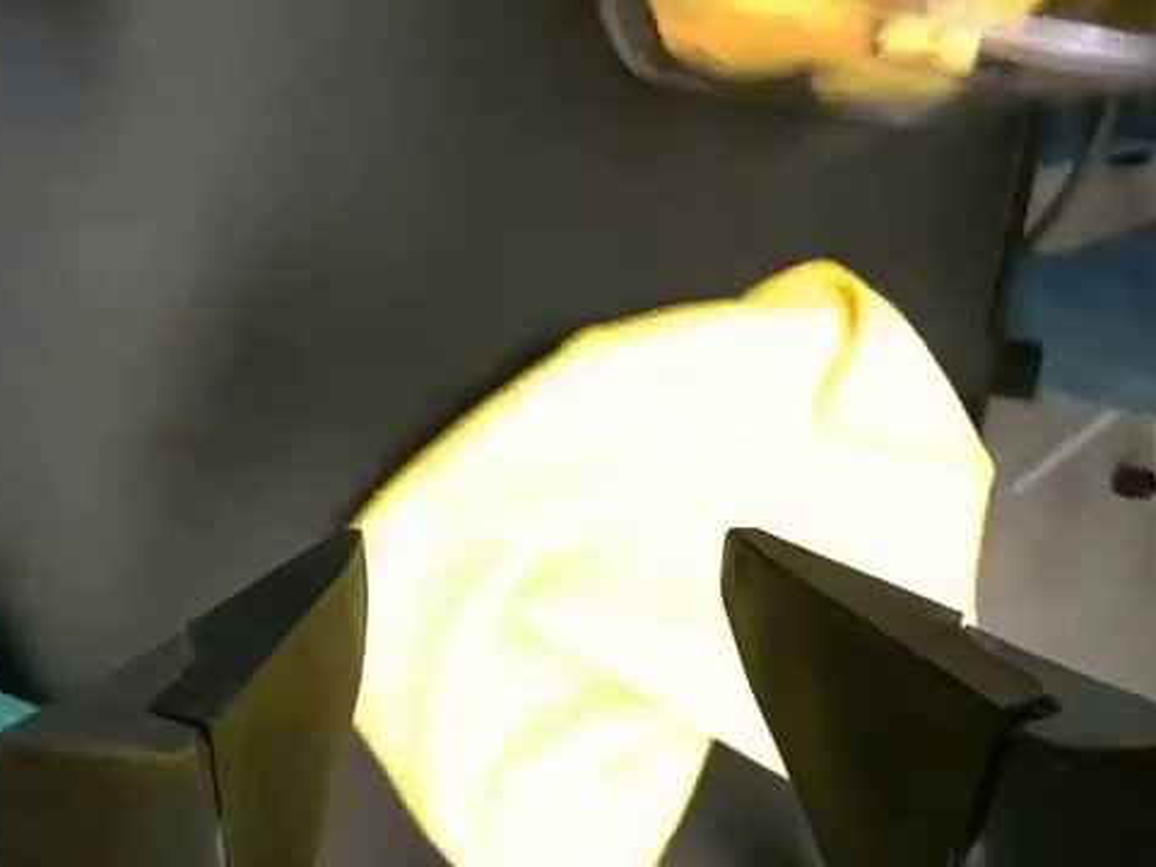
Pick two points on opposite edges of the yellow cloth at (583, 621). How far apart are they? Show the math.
Real size ~ 24.7 cm
Edge pixels: (383, 768), (935, 364)
Size in pixels = sqrt((935 - 383)**2 + (768 - 364)**2) = 684 px
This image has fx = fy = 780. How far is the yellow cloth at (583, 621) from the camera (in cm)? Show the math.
Depth = focal length * real size / size in pixels = 780 * 24.7 / 684 = 28.2 cm
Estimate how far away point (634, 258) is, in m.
0.27
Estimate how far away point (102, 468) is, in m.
0.24
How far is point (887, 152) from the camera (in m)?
0.29
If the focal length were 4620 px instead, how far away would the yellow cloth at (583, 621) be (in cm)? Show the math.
Depth = focal length * real size / size in pixels = 4620 * 24.7 / 684 = 166.8 cm
